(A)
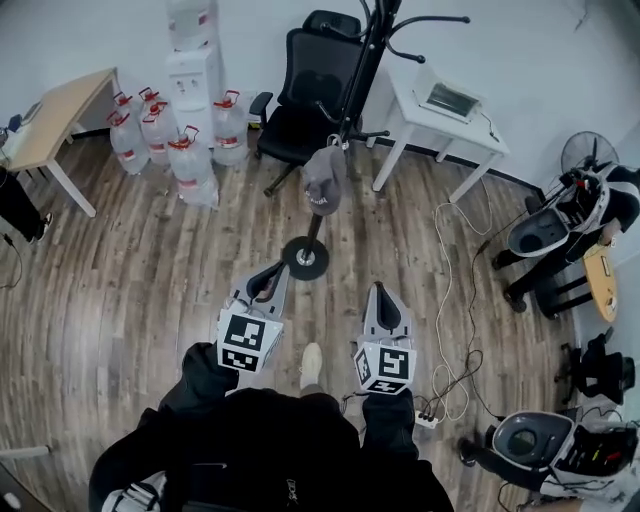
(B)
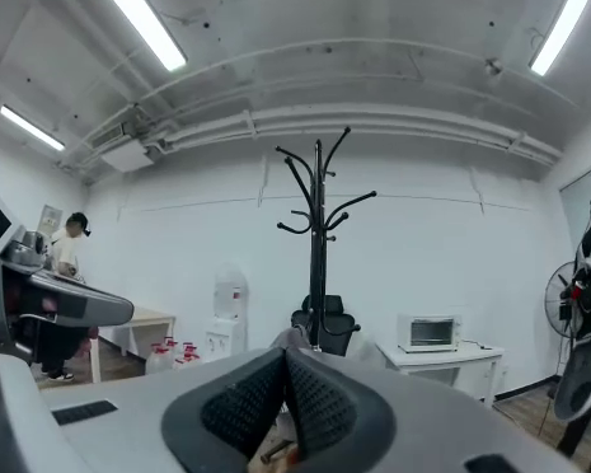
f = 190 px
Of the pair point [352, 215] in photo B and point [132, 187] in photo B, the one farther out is point [132, 187] in photo B.
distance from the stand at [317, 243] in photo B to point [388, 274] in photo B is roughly 1.39 meters
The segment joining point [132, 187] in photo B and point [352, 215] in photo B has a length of 3.69 meters.
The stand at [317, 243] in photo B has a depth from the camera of 0.63 meters.
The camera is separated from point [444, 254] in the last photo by 1.66 meters.
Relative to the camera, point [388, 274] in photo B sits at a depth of 1.72 meters.
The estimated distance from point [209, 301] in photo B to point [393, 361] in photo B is 1.86 meters.
